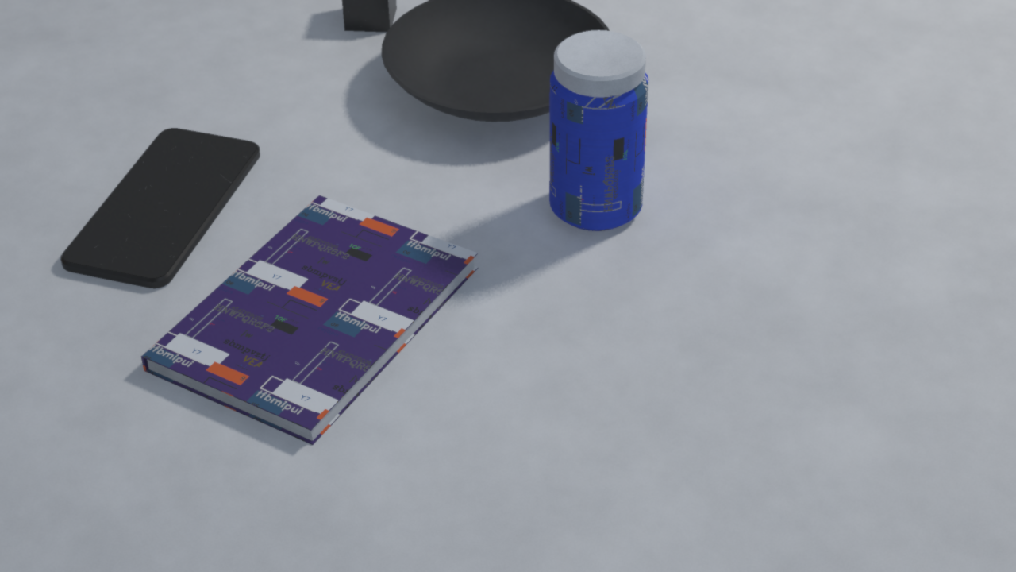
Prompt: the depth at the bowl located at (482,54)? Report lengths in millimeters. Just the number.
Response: 1238

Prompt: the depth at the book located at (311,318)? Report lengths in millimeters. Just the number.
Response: 999

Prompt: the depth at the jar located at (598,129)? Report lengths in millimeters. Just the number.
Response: 1021

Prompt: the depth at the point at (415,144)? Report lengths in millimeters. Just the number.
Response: 1157

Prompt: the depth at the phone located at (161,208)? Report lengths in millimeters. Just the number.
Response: 1091

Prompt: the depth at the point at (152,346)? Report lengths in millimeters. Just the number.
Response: 983

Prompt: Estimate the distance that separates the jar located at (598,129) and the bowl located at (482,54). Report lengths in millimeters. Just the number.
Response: 242

